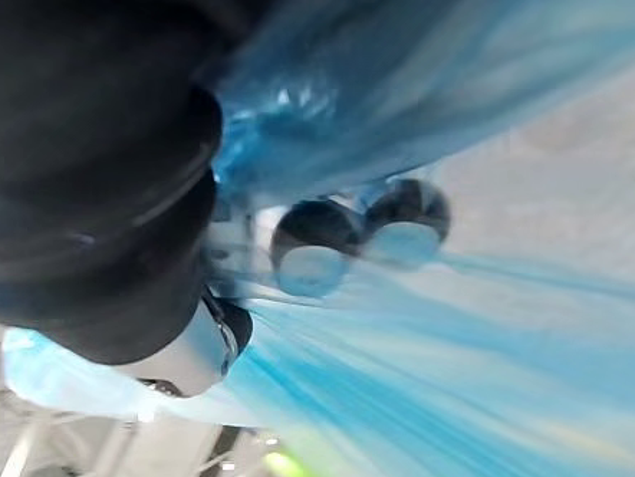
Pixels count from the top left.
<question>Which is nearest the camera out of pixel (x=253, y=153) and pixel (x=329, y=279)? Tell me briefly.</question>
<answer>Closer: pixel (x=253, y=153)</answer>
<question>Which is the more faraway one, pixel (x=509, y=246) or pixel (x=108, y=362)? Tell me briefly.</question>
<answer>Pixel (x=509, y=246) is more distant.</answer>
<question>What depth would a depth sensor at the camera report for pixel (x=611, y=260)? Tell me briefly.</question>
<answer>Close to 11.3 cm.</answer>
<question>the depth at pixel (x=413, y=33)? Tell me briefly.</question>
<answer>It's 7.6 cm away.</answer>
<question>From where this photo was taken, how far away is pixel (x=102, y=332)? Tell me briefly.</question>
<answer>6.4 cm.</answer>
